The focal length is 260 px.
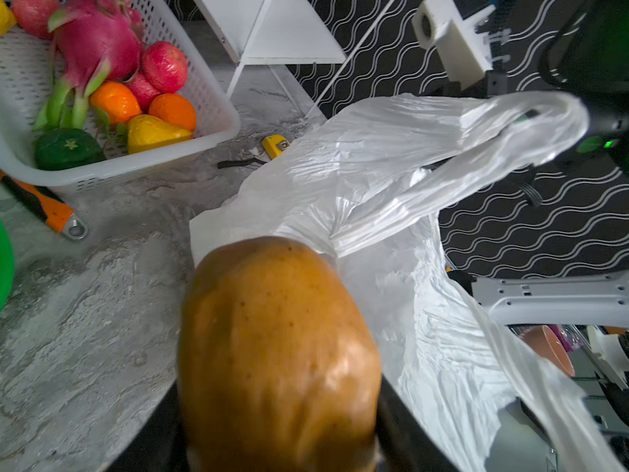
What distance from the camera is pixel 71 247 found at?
0.277 metres

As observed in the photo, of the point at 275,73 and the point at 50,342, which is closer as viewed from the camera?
the point at 50,342

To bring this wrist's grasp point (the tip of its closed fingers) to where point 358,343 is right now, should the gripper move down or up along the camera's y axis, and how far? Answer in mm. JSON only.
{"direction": "up", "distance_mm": 18}

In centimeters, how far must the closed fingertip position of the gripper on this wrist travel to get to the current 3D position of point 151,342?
27.9

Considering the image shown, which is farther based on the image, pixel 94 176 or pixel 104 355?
pixel 104 355

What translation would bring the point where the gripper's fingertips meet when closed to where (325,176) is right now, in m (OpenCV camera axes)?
(0.020, -0.094, 0.132)

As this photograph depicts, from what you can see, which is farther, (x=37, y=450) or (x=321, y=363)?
(x=37, y=450)

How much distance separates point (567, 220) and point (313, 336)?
756 mm

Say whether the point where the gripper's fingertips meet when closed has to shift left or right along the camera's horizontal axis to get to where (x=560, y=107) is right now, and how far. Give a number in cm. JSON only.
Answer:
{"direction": "right", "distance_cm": 16.2}

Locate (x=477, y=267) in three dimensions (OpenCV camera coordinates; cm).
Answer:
(42.9, 7.6, 76.8)

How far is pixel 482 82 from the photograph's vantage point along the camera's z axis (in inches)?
8.07

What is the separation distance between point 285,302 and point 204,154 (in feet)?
1.416

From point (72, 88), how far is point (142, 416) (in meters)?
0.370

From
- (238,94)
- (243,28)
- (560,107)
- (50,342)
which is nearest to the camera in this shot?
(560,107)

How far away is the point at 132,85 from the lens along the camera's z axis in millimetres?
340

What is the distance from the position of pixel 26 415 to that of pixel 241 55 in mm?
421

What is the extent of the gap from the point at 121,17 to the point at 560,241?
0.880m

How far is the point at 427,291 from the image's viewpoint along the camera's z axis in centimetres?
24.1

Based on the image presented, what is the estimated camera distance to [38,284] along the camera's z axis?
9.82 inches

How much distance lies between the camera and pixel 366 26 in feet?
1.999

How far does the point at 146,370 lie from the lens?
0.285 m

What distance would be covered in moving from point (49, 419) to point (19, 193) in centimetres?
22.1

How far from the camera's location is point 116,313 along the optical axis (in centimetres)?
28.4

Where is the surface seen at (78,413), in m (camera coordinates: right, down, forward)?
(-0.230, 0.161, 0.240)

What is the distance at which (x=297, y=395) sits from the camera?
64 mm

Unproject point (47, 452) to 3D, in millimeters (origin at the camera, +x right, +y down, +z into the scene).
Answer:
(-239, 181, 220)

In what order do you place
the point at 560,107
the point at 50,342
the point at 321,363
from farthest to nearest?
the point at 50,342
the point at 560,107
the point at 321,363
